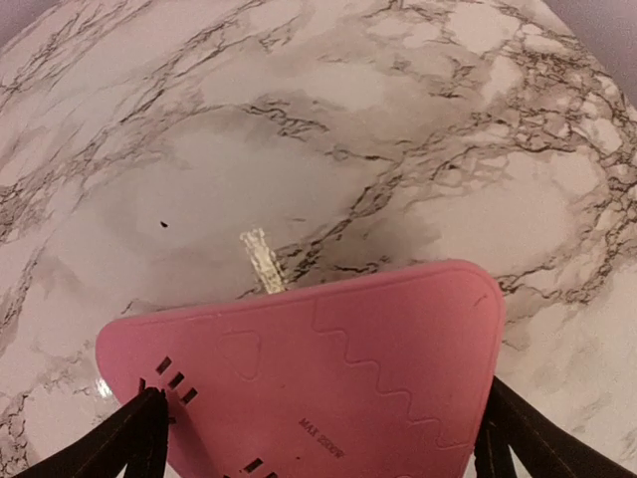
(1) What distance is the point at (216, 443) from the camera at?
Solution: Approximately 8.7 cm.
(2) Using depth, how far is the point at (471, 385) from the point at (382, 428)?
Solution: Approximately 2.5 cm.
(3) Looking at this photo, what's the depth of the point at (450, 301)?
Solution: Approximately 7.7 cm.
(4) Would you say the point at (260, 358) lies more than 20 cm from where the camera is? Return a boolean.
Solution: False
